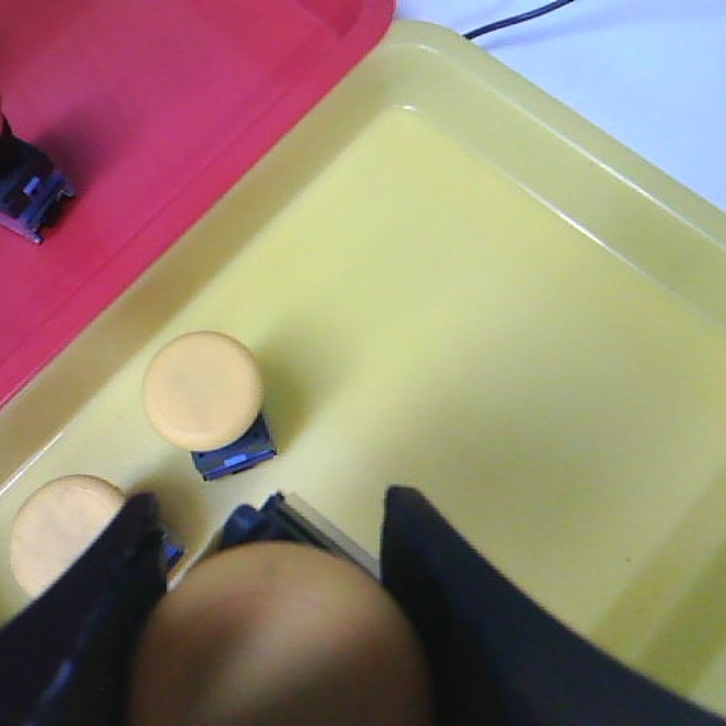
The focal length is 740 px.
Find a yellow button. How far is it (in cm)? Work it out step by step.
Pixel: (201, 386)
Edge pixels: (144, 390), (262, 390)
Apparent size = 262 - 144 = 118 px
Actual size ≈ 3.7 cm
Depth = focal length * actual size / apparent size = 740 * 3.7 / 118 = 23.2 cm
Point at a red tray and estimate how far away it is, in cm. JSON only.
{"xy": [155, 102], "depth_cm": 35.3}
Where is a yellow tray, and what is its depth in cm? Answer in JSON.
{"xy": [493, 316], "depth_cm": 30.9}
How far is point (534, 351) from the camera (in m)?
0.30
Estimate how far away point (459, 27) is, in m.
0.35
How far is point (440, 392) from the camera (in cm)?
30.1
